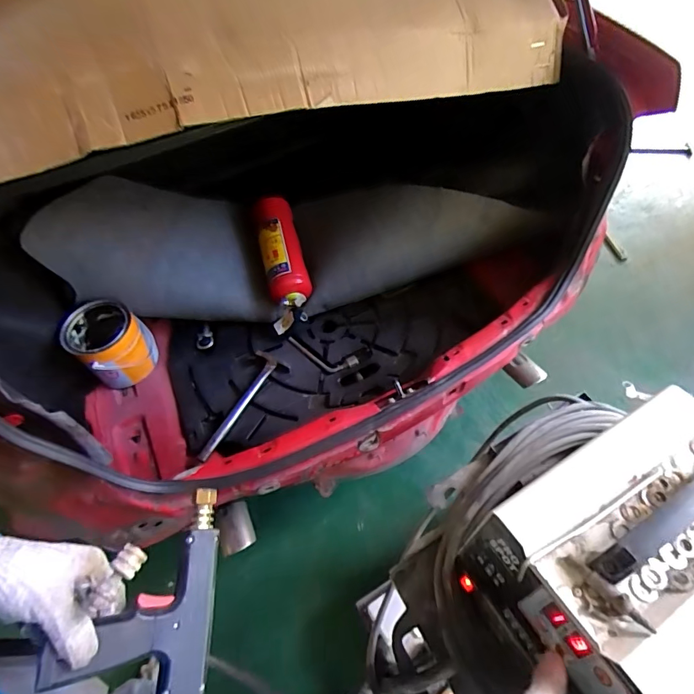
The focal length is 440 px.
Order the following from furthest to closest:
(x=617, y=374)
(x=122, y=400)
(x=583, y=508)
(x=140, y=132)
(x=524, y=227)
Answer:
1. (x=617, y=374)
2. (x=122, y=400)
3. (x=524, y=227)
4. (x=140, y=132)
5. (x=583, y=508)

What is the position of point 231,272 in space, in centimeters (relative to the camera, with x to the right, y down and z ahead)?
(-31.3, -20.3, 118.8)

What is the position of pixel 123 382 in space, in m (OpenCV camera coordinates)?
(-0.581, 0.091, 1.138)

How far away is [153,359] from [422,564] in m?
0.85

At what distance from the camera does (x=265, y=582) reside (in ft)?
4.15

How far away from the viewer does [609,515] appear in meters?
0.48

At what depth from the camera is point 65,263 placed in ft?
3.47

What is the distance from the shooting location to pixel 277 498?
137.2 cm

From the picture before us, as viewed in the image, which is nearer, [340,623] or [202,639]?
[202,639]

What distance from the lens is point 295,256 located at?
3.732 feet

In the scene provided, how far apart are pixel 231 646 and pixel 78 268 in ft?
3.50

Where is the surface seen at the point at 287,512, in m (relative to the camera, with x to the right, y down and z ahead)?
(-0.185, 0.510, 1.352)

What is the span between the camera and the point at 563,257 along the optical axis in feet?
3.42

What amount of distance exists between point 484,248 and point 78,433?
963 mm

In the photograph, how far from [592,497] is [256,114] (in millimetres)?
712

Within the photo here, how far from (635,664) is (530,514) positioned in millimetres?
145

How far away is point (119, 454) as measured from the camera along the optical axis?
1065mm

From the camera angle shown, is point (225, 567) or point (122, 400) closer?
point (122, 400)

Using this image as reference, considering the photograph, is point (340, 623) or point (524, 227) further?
point (340, 623)

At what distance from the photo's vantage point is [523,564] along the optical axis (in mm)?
458

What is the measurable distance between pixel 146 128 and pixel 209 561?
2.021 ft

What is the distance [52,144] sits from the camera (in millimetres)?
653

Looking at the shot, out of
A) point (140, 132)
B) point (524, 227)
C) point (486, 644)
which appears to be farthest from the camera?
point (524, 227)
